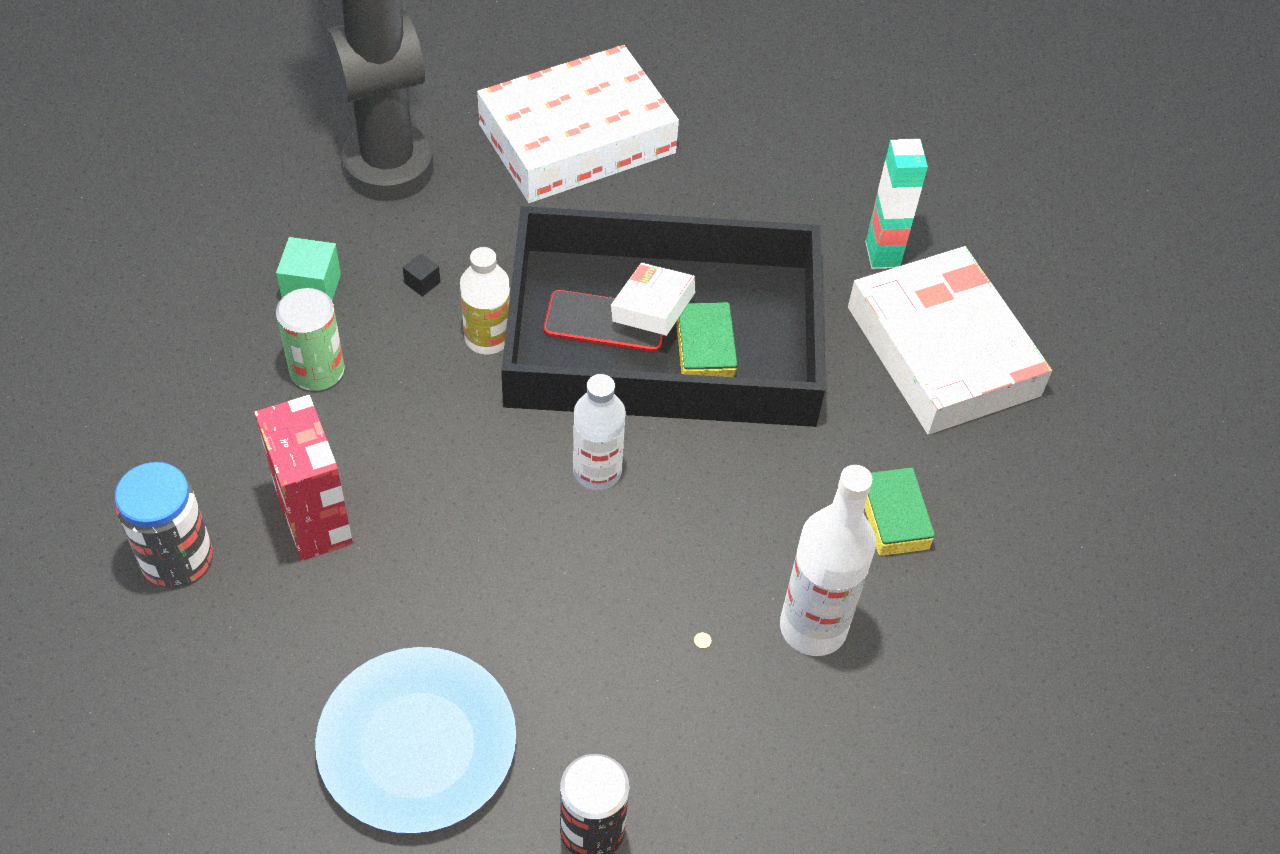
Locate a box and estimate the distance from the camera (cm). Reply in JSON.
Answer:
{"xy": [305, 477], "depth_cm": 165.3}

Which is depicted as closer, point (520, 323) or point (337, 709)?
point (337, 709)

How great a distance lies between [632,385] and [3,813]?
2.675 ft

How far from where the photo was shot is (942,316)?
1949 millimetres

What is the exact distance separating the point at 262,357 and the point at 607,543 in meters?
0.495

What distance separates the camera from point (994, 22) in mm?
2348

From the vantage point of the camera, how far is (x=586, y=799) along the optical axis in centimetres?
150.2

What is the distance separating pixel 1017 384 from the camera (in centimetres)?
190.2

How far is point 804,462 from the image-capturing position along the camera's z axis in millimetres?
1882

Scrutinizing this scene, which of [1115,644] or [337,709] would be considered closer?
[337,709]

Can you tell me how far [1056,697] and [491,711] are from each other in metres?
0.613

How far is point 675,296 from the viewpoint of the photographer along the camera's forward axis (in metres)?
1.931

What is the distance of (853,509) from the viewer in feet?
5.018

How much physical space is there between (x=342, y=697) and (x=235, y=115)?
90.7cm

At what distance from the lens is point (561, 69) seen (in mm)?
2157

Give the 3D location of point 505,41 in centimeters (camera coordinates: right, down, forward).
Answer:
(-19.4, -55.6, 227.7)

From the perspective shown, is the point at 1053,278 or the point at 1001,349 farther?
the point at 1053,278

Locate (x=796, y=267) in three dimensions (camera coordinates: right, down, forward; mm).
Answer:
(203, -207, 2052)
